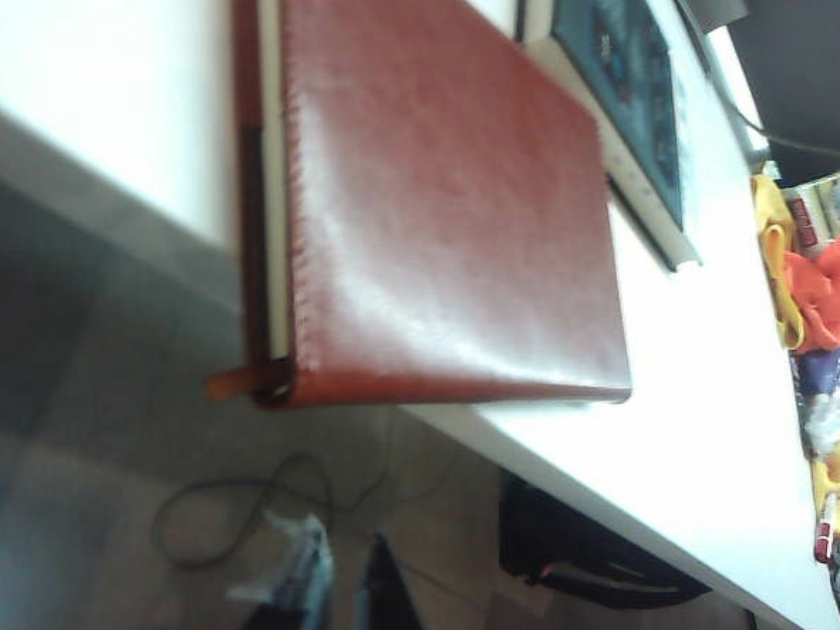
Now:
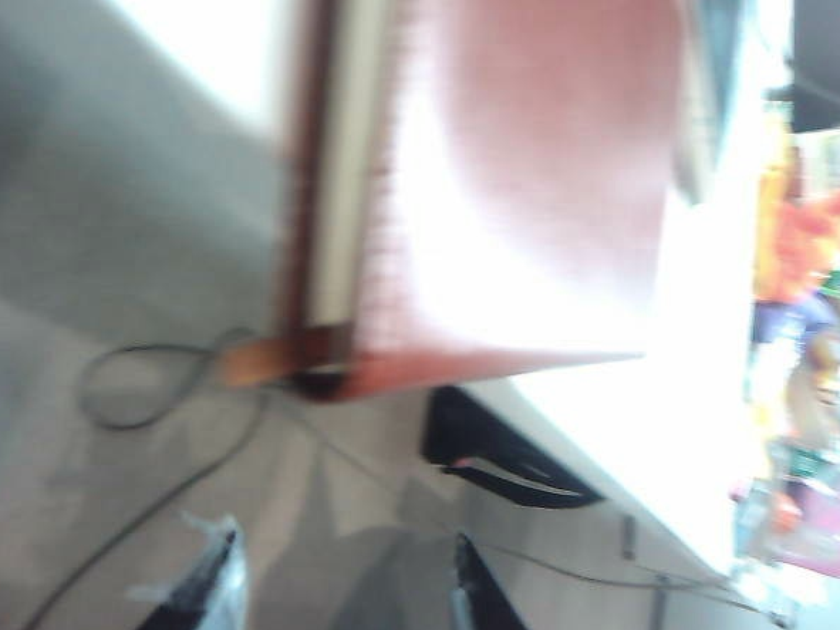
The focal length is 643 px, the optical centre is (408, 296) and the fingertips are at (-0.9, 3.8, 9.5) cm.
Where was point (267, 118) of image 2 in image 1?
[221, 235]
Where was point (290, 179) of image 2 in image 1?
[241, 268]
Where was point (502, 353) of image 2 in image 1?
[439, 373]
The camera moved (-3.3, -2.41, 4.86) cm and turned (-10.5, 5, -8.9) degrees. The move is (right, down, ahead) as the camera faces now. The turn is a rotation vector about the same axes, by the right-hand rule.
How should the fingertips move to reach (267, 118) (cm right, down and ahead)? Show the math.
In image 1: (221, 235)
Lens distortion: small
Without the rotation = (221, 235) rotated by (10.5, -5, 8.9) degrees = (172, 74)
Shift in x = 172 - 267 = -95 px
Pixels from centre = 172 - 408 = -236 px
Depth = (focal length × move right - pixels from centre × move ahead) / shift = (643 × (-3.3) - (-236) × 4.86) / (-95) = (-2121.9 - (-1146.96)) / (-95) = -974.94 / (-95) = 10.3 cm
Right of the camera = (x - centre x) × depth / focal length = (267 - 408) × 10.3 / 643 = -2.3 cm
Down from the camera = (y - centre y) × depth / focal length = (118 - 296) × 10.3 / 643 = -2.9 cm
From the fingertips = (right, down, depth) - fingertips = (-2.3, -2.9, 10.3) - (-0.9, 3.8, 9.5) = (-1.4, -6.7, 0.8) cm
Would closing now pinch that exact spot? no
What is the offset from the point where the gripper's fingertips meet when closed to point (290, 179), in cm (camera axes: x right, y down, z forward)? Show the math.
In image 1: (241, 268)
Lens distortion: small
Without the rotation = (241, 268) rotated by (10.5, -5, 8.9) degrees = (190, 114)
Shift in x = 190 - 290 = -100 px
Pixels from centre = 190 - 408 = -218 px
Depth = (focal length × move right - pixels from centre × move ahead) / shift = (643 × (-3.3) - (-218) × 4.86) / (-100) = (-2121.9 - (-1059.48)) / (-100) = -1062.42 / (-100) = 10.6 cm
Right of the camera = (x - centre x) × depth / focal length = (290 - 408) × 10.6 / 643 = -1.9 cm
Down from the camera = (y - centre y) × depth / focal length = (179 - 296) × 10.6 / 643 = -1.9 cm
From the fingertips = (right, down, depth) - fingertips = (-1.9, -1.9, 10.6) - (-0.9, 3.8, 9.5) = (-1.0, -5.7, 1.1) cm
Would closing now pinch that exact spot? no
